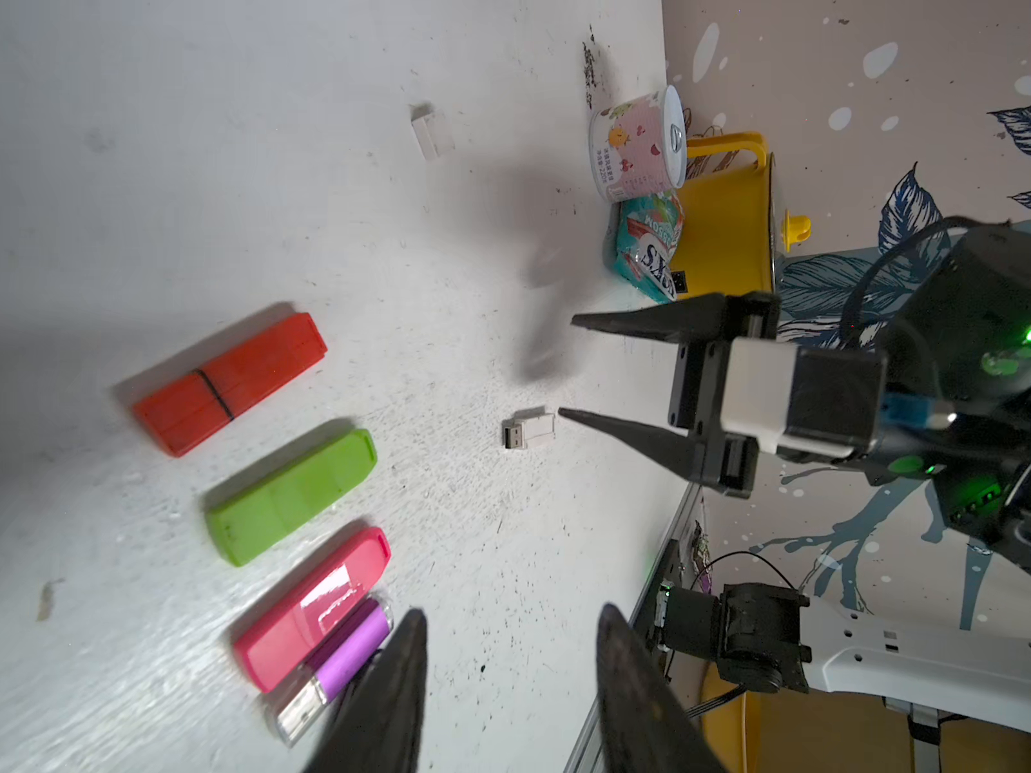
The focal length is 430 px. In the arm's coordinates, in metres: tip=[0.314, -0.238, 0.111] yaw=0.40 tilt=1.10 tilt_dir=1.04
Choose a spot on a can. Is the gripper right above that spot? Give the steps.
Can: pixel (636, 130)
Going straight down, the gripper lands at: (273, 554)
Gap right in the image: about 0.248 m
Gap up in the image: about 0.258 m
Image right, in the arm's axes = (cos(yaw), sin(yaw)) = (cos(0.40), sin(0.40)) = (0.921, 0.389)
Image up, in the arm's axes = (-sin(yaw), cos(yaw)) = (-0.389, 0.921)
Move = gap right * image right + gap up * image up = 0.248 * (0.921, 0.389) + 0.258 * (-0.389, 0.921) = (0.128, 0.334) m
Goal = tip + move = (0.314, -0.238) + (0.128, 0.334) = (0.442, 0.096) m
Length of the move = sqrt(0.128^2 + 0.334^2) = 0.358 m
Lined up (within 0.02 m)? 0.358 >= 0.02, so no
